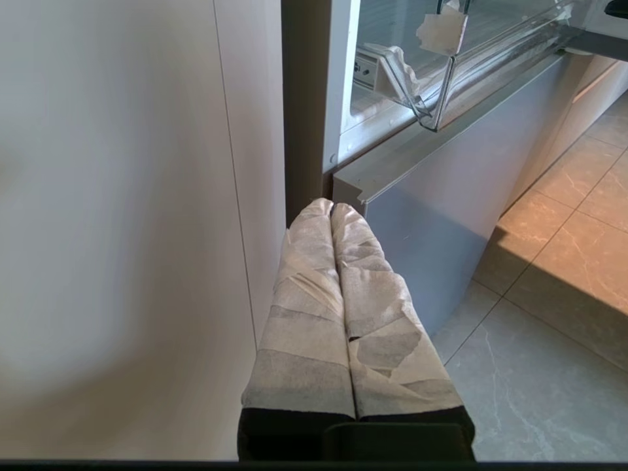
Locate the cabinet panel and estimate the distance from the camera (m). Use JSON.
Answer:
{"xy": [70, 197], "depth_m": 0.278}

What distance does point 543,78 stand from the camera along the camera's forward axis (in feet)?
2.374

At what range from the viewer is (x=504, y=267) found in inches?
55.74

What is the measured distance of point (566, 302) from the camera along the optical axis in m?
1.330

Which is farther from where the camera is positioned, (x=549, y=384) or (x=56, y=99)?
(x=549, y=384)

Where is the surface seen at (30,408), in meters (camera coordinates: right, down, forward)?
(-0.239, 0.146, 0.340)

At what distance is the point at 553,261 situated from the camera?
1442 mm

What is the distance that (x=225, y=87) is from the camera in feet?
1.092

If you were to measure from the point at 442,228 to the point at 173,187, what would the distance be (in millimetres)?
498

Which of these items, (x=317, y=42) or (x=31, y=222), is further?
(x=317, y=42)

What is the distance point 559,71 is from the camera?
0.774 meters

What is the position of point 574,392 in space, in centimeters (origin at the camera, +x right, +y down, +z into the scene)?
(68.6, 41.4, 113.7)

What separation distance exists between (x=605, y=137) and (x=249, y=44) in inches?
84.15

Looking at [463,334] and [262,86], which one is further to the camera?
[463,334]

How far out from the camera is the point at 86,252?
1.011 ft

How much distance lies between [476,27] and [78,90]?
24.66 inches

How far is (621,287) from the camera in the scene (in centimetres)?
137.8

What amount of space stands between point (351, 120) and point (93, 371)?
1.209ft
